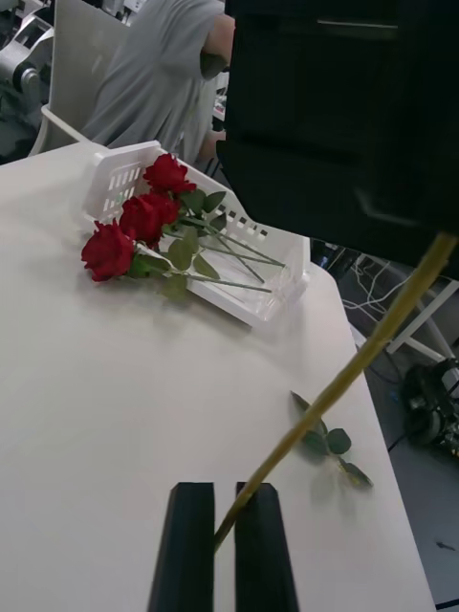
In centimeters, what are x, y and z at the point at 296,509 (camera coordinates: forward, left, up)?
(38.7, -7.2, -21.1)

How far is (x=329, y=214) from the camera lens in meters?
0.090

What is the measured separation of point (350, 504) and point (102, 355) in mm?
330

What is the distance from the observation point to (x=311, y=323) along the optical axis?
735 millimetres

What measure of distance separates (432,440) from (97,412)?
2138mm

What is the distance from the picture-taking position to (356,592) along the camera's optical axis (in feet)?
1.136

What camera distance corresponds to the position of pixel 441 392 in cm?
211.1

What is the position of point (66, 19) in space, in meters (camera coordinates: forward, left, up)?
(1.112, 0.482, 0.861)

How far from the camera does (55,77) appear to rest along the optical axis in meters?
1.130

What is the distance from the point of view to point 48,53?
174.7 cm

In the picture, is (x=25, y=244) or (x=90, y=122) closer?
(x=25, y=244)

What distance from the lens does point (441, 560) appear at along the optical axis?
1.471 m

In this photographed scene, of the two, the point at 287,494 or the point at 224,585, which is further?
the point at 287,494

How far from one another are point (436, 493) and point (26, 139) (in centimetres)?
282.7

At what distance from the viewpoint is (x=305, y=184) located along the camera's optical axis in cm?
8.8

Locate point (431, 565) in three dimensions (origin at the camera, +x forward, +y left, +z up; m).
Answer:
(1.432, -0.789, -1.003)

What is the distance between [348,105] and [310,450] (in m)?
0.451

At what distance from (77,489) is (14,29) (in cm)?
241.2

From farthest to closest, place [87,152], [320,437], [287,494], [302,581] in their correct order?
1. [87,152]
2. [320,437]
3. [287,494]
4. [302,581]

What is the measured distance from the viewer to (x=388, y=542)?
41.1 centimetres

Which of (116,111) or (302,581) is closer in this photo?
(302,581)

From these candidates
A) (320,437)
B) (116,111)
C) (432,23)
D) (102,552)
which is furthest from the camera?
(116,111)

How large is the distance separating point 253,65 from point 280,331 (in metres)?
0.584
